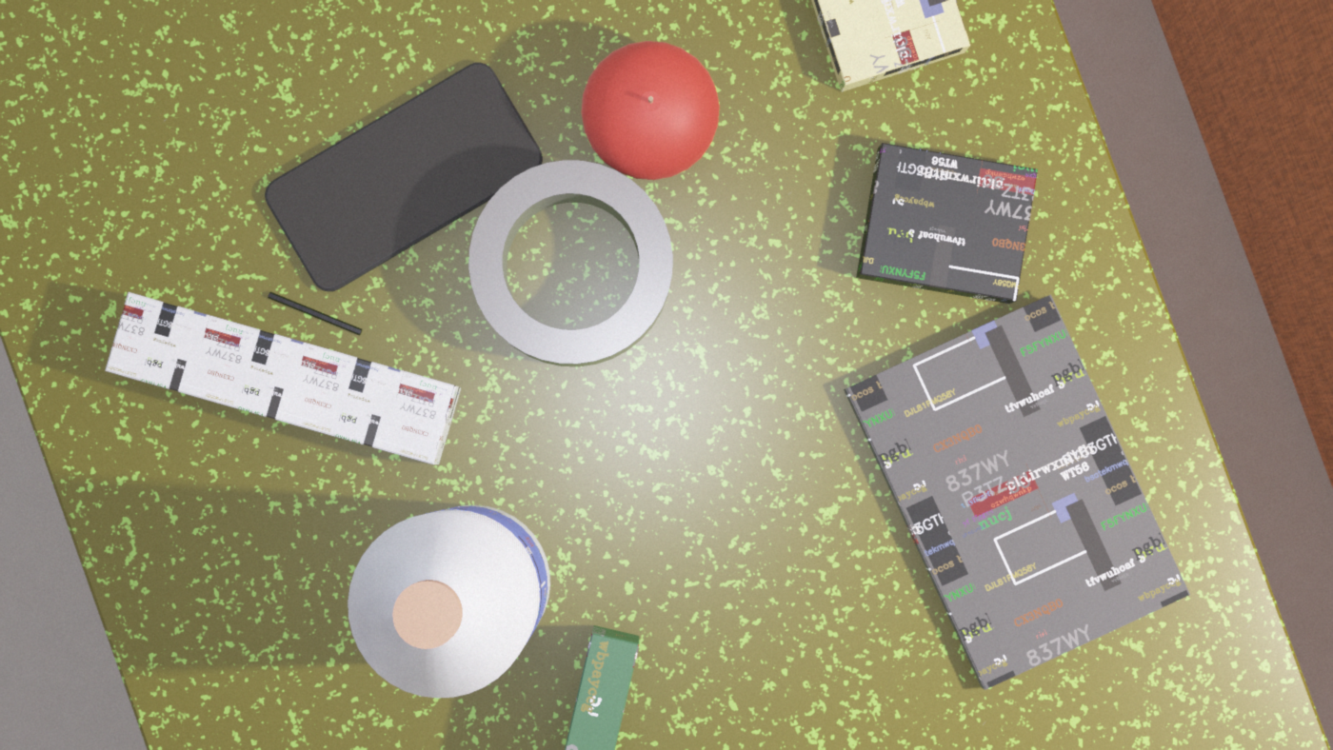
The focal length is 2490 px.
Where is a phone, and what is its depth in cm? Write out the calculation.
Pixel: (402, 177)
Opposite edges: (290, 243), (516, 110)
Size in pixels = sqrt((516 - 290)^2 + (243 - 110)^2) = 262 px
Real size: about 14.9 cm
Distance from the camera = focal length * real size / size in pixels = 2490 * 14.9 / 262 = 141.6 cm
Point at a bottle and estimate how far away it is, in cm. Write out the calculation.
Pixel: (448, 600)
Opposite edges: (430, 513), (471, 691)
Size in pixels = sqrt((471 - 430)^2 + (691 - 513)^2) = 183 px
Real size: about 8.6 cm
Distance from the camera = focal length * real size / size in pixels = 2490 * 8.6 / 183 = 117.0 cm
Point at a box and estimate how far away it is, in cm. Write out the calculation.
Pixel: (946, 223)
Opposite edges: (868, 210), (1026, 236)
Size in pixels = sqrt((1026 - 868)^2 + (236 - 210)^2) = 160 px
Real size: about 9.0 cm
Distance from the camera = focal length * real size / size in pixels = 2490 * 9.0 / 160 = 140.1 cm
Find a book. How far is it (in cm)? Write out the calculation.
Pixel: (1016, 492)
Opposite edges: (947, 341), (1086, 642)
Size in pixels = sqrt((1086 - 947)^2 + (642 - 341)^2) = 332 px
Real size: about 18.7 cm
Distance from the camera = focal length * real size / size in pixels = 2490 * 18.7 / 332 = 140.2 cm
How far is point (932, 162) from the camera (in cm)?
140.0
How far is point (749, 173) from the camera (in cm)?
142.7
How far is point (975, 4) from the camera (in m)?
1.432
